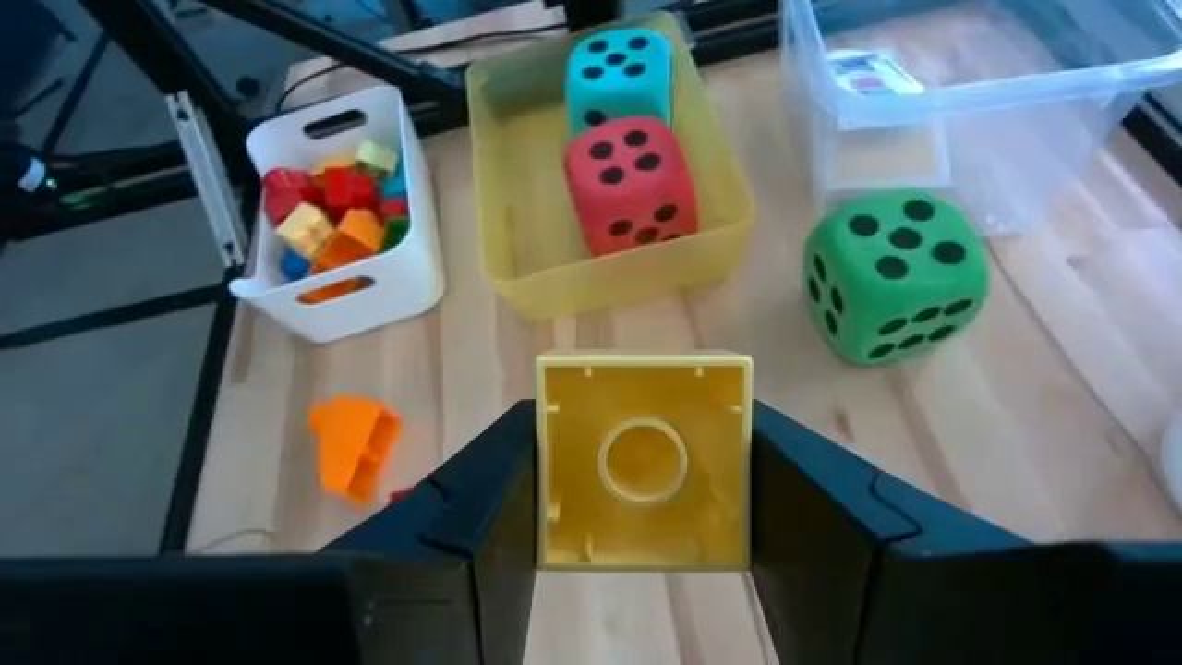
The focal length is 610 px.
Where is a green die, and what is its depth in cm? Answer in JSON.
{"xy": [896, 266], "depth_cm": 33.5}
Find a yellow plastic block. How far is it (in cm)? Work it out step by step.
Pixel: (641, 414)
Edges: (644, 355), (644, 568)
Apparent size = 568 − 355 = 213 px
Physical size ≈ 3.1 cm
Distance = focal length × physical size ÷ apparent size = 610 × 3.1 ÷ 213 = 8.9 cm
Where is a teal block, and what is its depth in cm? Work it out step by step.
Pixel: (621, 61)
Edges: (565, 86), (671, 72)
Apparent size = √((671 − 565)² + (86 − 72)²) = 107 px
Physical size ≈ 8.1 cm
Distance = focal length × physical size ÷ apparent size = 610 × 8.1 ÷ 107 = 46.2 cm
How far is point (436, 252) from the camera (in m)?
0.466
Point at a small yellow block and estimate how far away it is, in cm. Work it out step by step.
Pixel: (305, 229)
Edges: (290, 246), (323, 213)
Apparent size = √((323 − 290)² + (246 − 213)²) = 47 px
Physical size ≈ 3.5 cm
Distance = focal length × physical size ÷ apparent size = 610 × 3.5 ÷ 47 = 45.4 cm
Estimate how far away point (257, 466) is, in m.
0.433
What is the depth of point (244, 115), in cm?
54.9
